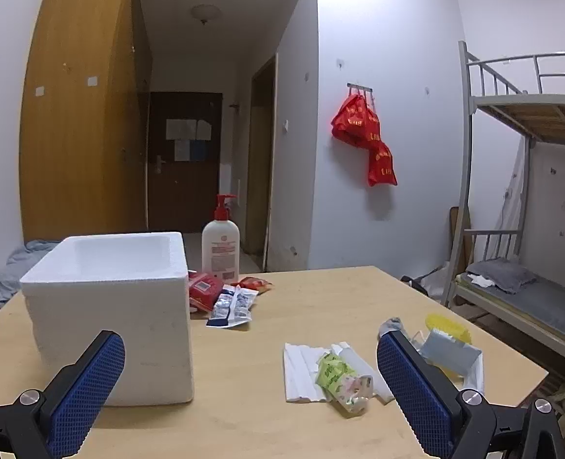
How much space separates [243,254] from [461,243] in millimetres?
2441

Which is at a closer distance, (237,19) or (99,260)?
(99,260)

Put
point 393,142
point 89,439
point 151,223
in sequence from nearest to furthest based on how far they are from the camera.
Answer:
point 89,439 < point 393,142 < point 151,223

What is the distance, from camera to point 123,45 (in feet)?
5.346

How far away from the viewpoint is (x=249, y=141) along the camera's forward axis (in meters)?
3.259

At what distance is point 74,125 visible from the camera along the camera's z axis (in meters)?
1.378

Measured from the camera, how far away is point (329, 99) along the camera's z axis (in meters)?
1.779

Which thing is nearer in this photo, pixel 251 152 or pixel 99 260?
pixel 99 260

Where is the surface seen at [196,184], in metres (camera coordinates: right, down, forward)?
(-1.221, -0.657, 4.167)

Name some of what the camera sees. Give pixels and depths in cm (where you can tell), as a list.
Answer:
- wooden table (248, 442): 24.7 cm
- green-printed packet (339, 379): 31.9 cm
- pump lotion bottle (220, 247): 61.0 cm
- bunk bed (522, 184)
- white foam box (112, 301): 23.9 cm

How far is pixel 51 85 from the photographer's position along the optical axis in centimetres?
125.8

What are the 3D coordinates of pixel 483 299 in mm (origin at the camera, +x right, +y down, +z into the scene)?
(1115, 358, 1346)

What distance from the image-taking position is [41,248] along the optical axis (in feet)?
4.486

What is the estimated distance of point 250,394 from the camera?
323 millimetres

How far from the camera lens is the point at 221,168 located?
13.914 feet

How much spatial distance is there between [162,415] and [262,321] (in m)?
0.266

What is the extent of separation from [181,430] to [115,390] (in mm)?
85

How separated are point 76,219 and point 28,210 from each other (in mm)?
364
